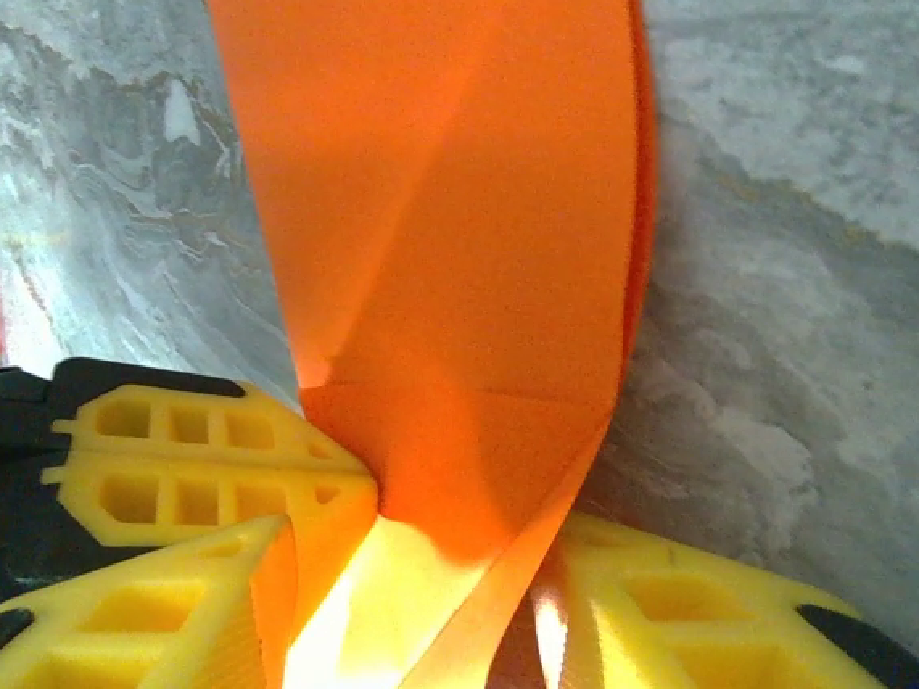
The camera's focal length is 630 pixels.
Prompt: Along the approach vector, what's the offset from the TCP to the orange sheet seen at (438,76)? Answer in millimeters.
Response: 45 millimeters.

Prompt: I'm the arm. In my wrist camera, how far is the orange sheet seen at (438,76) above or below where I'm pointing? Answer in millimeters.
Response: 61 millimeters up.

